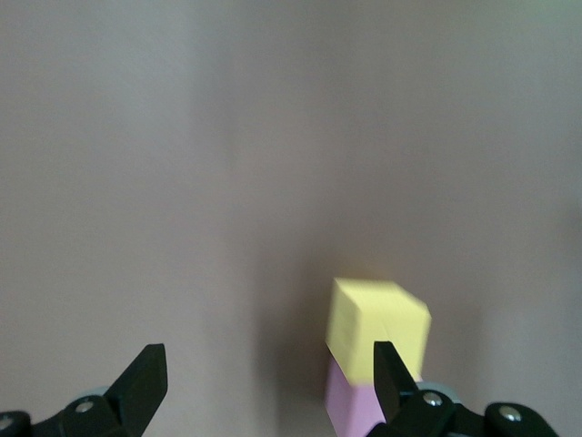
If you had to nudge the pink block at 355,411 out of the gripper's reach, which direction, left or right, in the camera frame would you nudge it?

right

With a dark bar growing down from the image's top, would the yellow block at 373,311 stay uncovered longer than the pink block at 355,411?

no

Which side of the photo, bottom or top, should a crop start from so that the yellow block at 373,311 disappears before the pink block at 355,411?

top

